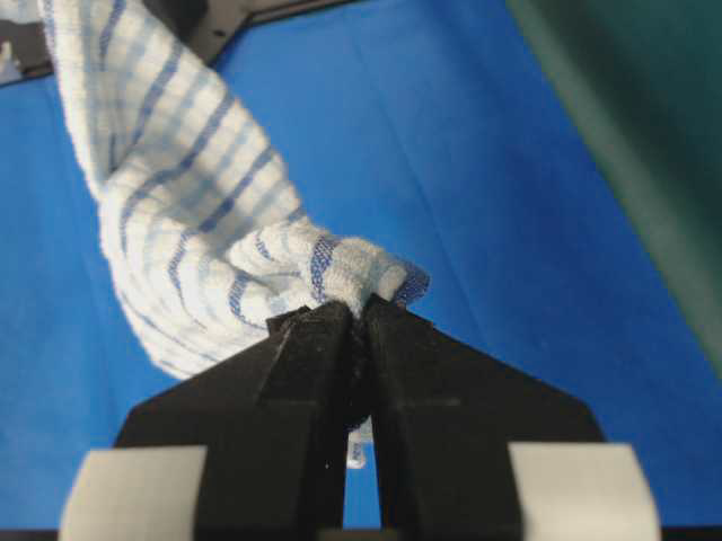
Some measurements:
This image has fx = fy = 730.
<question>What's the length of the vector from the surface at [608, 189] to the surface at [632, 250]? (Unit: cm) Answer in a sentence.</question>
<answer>I get 4.8 cm.</answer>
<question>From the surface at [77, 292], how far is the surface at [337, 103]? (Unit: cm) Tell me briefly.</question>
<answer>Estimated: 22.8 cm.</answer>
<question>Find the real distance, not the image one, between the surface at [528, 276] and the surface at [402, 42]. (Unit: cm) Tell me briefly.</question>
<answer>~20.8 cm</answer>
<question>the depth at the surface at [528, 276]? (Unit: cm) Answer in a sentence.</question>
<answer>Its depth is about 49.8 cm.</answer>
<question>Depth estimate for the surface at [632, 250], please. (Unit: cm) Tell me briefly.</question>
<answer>Somewhere near 50.9 cm.</answer>
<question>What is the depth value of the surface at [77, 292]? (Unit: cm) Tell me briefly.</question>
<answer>Somewhere near 48.9 cm.</answer>
